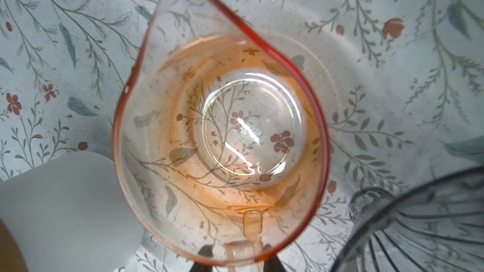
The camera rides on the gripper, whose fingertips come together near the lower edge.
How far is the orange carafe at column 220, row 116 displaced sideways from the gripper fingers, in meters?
Roughly 0.013 meters left for the orange carafe at column 220, row 116.

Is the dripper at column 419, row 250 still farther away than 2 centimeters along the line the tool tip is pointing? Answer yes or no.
yes

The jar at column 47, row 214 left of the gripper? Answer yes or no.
yes

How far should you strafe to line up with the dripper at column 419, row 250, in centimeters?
That's 13.2 centimeters right.

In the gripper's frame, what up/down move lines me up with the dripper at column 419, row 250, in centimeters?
The up/down offset of the dripper at column 419, row 250 from the tool axis, in the tool frame, is 3.6 centimeters down.

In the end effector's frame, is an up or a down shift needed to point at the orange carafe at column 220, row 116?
In the gripper frame, the vertical direction toward the orange carafe at column 220, row 116 is up.

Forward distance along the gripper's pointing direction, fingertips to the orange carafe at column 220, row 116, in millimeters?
Something like 83 millimeters.

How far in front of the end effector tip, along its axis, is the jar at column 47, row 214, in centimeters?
2.2 centimeters along the approach axis.

